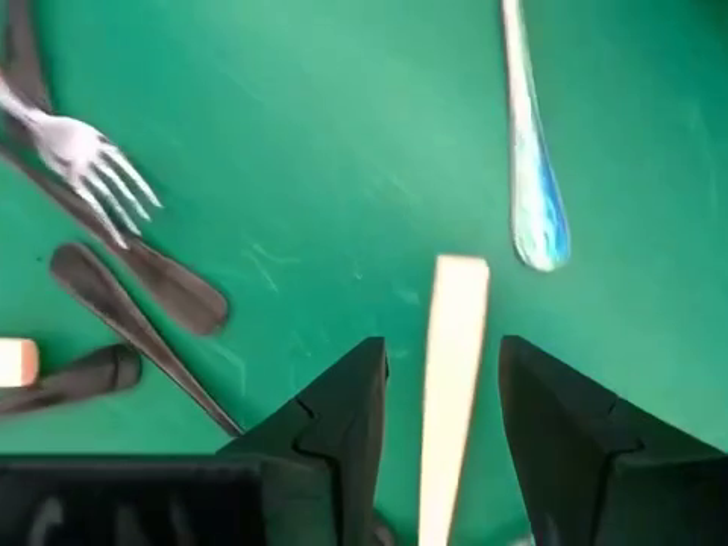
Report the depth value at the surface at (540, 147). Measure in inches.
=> 7.0 in
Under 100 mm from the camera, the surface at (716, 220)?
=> no
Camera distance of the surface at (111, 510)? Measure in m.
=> 0.036 m
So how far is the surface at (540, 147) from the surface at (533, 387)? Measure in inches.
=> 4.8 in
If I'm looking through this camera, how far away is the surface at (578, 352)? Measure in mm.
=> 177 mm
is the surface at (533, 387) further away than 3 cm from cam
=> yes
